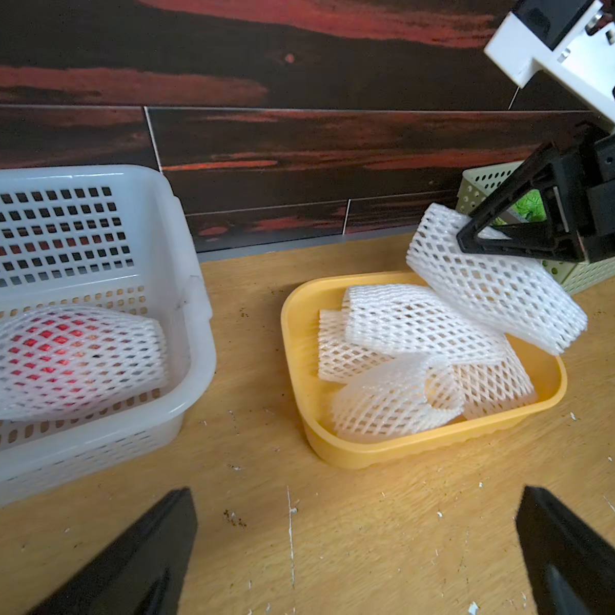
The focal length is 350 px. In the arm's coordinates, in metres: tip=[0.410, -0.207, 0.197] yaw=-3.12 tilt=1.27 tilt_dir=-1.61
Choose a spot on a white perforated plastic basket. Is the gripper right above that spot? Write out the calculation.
White perforated plastic basket: at (193, 319)
Going straight down, the gripper lands at: (300, 611)
Error right in the image ≈ -0.090 m
Error up in the image ≈ 0.128 m
Image right, in the arm's axes = (cos(yaw), sin(yaw)) = (cos(-3.12), sin(-3.12)) = (-1.000, -0.022)
Image up, in the arm's axes = (-sin(yaw), cos(yaw)) = (0.022, -1.000)
Move = error right × image right + error up × image up = -0.090 × (-1.000, -0.022) + 0.128 × (0.022, -1.000) = (0.093, -0.126) m
Goal = tip + move = (0.410, -0.207) + (0.093, -0.126) = (0.503, -0.333) m
Distance to move = √(0.093² + (-0.126)²) = 0.157 m
Lined up (within 0.02 m)? 0.157 ≥ 0.02, so no
